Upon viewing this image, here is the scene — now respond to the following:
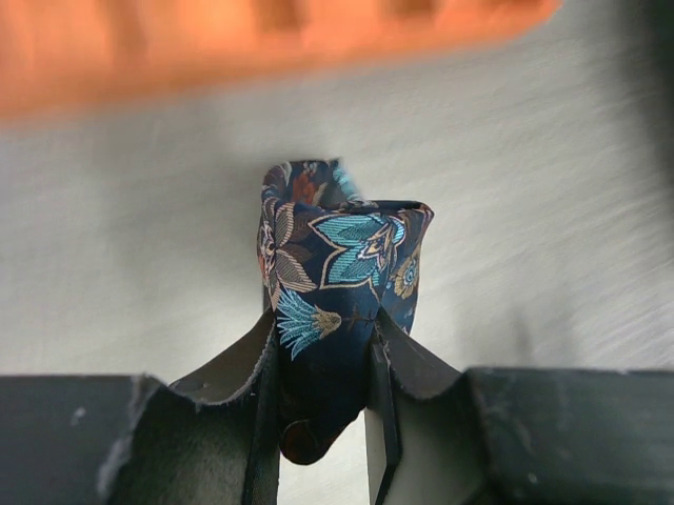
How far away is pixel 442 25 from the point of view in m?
0.255

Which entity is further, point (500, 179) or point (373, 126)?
point (500, 179)

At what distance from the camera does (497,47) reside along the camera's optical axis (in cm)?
31.9

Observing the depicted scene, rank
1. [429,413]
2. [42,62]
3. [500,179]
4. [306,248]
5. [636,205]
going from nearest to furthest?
[429,413] < [306,248] < [42,62] < [500,179] < [636,205]

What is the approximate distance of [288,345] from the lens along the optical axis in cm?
11.4

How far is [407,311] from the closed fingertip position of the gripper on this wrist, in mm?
29

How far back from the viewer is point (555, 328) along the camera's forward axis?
355 millimetres

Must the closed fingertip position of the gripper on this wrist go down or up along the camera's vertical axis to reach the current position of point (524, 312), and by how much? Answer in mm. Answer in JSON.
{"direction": "down", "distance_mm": 30}

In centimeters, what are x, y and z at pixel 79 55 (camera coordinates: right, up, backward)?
(-14.7, 11.4, -23.3)

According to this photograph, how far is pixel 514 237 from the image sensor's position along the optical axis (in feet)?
1.099

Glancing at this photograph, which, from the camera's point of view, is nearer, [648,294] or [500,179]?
[500,179]

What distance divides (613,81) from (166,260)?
0.393 meters

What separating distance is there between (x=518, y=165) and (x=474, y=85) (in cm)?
7.3

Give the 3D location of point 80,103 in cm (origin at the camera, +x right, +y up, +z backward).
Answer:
(-13.2, 7.8, -21.0)

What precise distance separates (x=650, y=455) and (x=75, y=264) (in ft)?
0.902

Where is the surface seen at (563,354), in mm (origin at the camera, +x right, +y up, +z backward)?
(198, -87, -360)

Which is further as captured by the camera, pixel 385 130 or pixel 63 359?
pixel 385 130

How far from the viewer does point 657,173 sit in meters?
0.381

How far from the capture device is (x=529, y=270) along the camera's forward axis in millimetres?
342

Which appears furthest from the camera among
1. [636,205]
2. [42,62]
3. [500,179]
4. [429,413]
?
[636,205]

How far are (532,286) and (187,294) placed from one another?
10.64 inches

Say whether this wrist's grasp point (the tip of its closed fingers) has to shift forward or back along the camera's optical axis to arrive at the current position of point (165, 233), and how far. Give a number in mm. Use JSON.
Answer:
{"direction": "forward", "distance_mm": 105}

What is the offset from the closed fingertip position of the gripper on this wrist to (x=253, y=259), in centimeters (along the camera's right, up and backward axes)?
(-5.2, 1.5, -12.2)

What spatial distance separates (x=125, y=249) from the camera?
248mm

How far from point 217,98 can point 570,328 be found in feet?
1.113

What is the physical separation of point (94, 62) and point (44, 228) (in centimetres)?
10.0

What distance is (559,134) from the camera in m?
0.343
